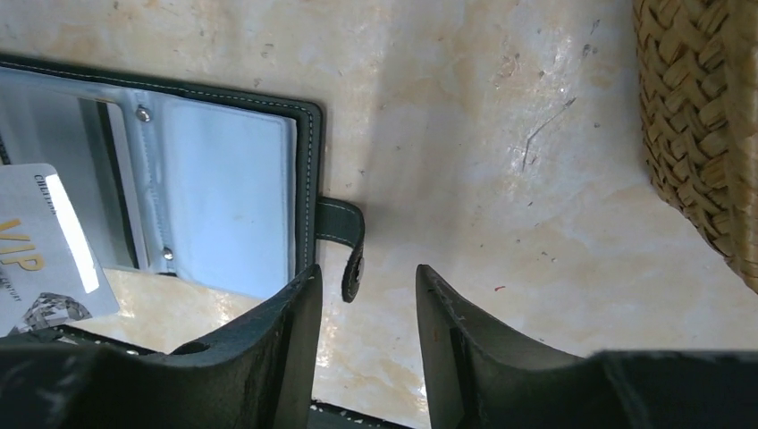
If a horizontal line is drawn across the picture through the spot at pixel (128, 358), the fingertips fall above it.
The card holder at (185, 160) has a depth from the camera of 0.168 metres.
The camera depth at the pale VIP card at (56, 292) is 0.169 metres.
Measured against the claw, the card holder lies left.
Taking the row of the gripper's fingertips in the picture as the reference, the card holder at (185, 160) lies above it.
